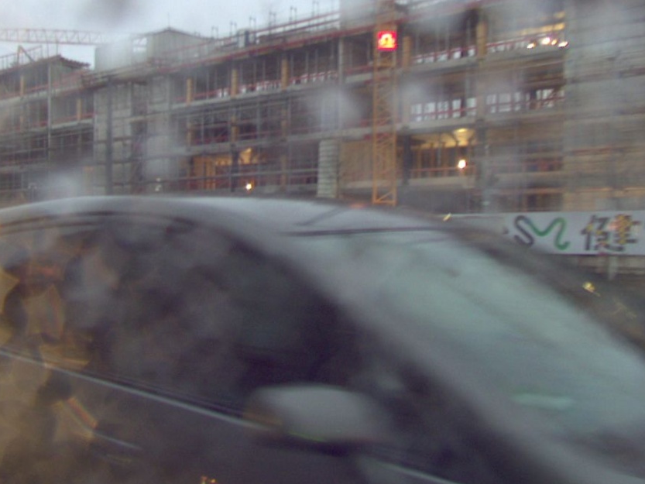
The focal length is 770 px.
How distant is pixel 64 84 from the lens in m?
76.9

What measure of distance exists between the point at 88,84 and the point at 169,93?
10.1 m

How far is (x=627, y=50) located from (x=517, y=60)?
20.7 feet

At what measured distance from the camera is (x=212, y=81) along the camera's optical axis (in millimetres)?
71109

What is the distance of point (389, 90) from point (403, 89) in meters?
2.81

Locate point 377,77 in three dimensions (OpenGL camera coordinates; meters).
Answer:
(3.47, 10.23, -49.82)

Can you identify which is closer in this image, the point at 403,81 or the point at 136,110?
the point at 403,81

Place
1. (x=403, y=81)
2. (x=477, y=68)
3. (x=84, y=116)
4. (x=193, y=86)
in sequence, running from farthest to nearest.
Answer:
(x=84, y=116) > (x=193, y=86) > (x=403, y=81) > (x=477, y=68)

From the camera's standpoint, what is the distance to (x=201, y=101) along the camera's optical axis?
64.6 m

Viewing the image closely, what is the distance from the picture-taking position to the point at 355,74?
180ft

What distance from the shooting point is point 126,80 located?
228 ft

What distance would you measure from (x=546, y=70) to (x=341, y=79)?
1400 cm

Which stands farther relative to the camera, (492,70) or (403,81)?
(403,81)

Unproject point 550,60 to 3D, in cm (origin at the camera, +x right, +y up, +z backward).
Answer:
(1370, 1071, -4794)

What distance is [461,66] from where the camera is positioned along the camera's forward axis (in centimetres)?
5011

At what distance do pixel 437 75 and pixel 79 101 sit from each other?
39831 mm

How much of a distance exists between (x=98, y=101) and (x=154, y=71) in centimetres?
1010

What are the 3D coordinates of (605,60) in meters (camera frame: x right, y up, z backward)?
(15.81, 9.93, -44.79)

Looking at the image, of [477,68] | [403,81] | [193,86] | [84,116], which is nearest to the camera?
[477,68]

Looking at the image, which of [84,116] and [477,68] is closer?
[477,68]

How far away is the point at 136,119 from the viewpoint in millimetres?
69815

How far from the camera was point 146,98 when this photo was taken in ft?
226

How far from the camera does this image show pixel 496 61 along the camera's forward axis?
160 ft
